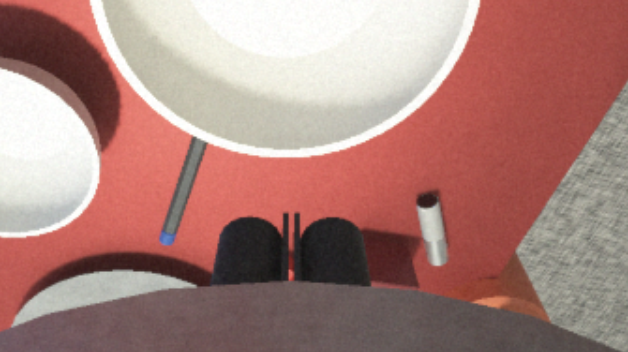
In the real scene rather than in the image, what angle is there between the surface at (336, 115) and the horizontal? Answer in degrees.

72°

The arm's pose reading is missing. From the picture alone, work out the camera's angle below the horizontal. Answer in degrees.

54°

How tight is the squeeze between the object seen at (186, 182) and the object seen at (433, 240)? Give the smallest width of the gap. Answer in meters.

0.13 m

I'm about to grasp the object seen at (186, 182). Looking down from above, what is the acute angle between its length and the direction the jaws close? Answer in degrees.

71°

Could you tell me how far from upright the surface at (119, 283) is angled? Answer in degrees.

76°

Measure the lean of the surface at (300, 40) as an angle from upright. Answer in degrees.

90°

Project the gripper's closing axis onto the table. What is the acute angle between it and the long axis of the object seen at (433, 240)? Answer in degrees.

75°

